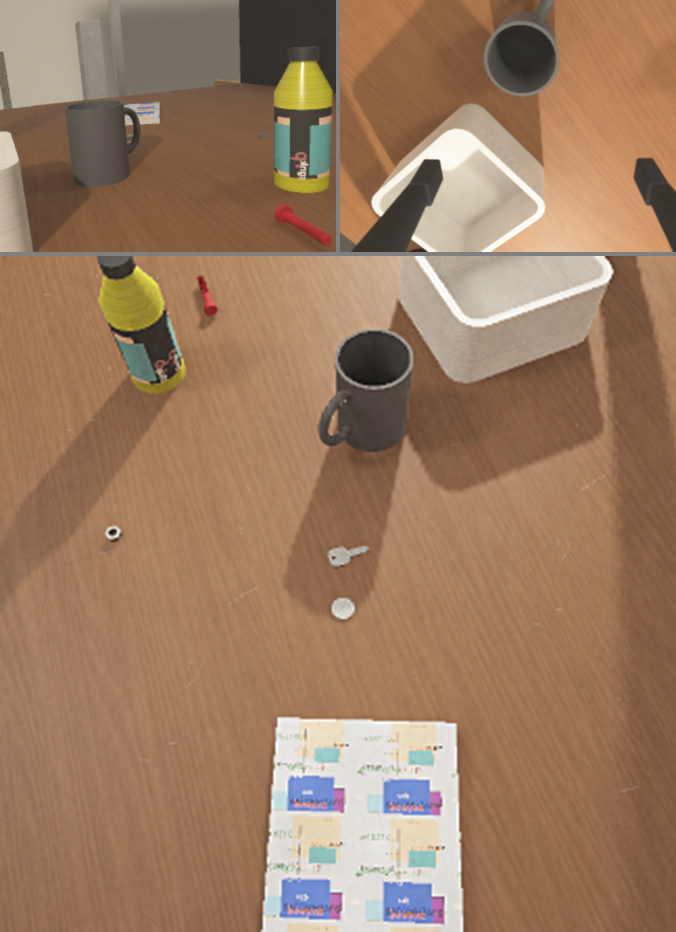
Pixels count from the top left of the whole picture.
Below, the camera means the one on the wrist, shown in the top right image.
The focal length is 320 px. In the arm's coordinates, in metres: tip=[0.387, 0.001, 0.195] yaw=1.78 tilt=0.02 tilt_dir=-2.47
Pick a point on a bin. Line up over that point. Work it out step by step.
Bin: pixel (471, 185)
Spot straight below the gripper: (539, 41)
Gap right in the image ≈ -0.100 m
Gap up in the image ≈ -0.206 m
Image right, in the arm's axes = (cos(yaw), sin(yaw)) = (cos(1.78), sin(1.78)) = (-0.208, 0.978)
Image up, in the arm's axes = (-sin(yaw), cos(yaw)) = (-0.978, -0.208)
Move = gap right × image right + gap up × image up = -0.100 × (-0.208, 0.978) + (-0.206) × (-0.978, -0.208) = (0.222, -0.055) m
Target = tip + move = (0.387, 0.001) + (0.222, -0.055) = (0.609, -0.054) m
Distance to move = √(0.222² + (-0.055)²) = 0.229 m
Lined up before the move (within 0.02 m)? 0.229 ≥ 0.02, so no
